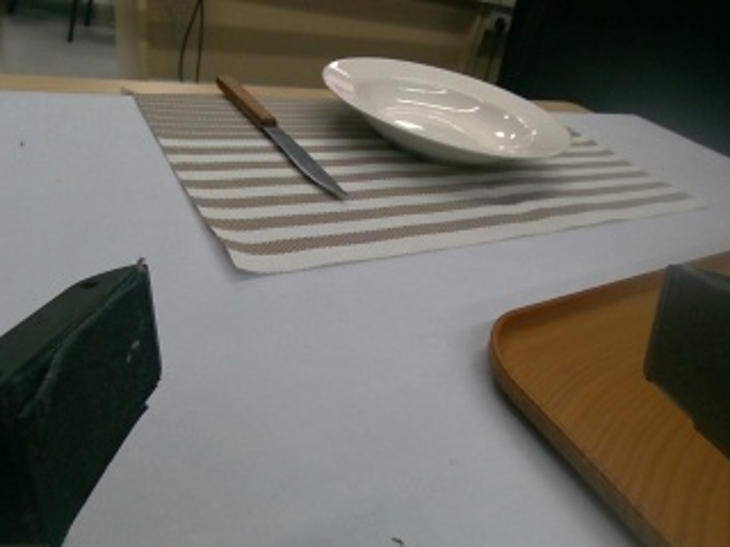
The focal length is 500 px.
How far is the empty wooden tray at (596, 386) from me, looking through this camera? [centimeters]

Its depth is about 21.5 cm.

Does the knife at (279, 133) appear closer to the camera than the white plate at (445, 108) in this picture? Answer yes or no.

Yes

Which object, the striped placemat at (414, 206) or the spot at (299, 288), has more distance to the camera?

The striped placemat at (414, 206) is farther.

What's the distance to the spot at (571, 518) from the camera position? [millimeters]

About 162 mm.

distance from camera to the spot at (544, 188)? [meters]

Its depth is about 0.398 m.

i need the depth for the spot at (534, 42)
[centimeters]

The depth is 144.9 cm.

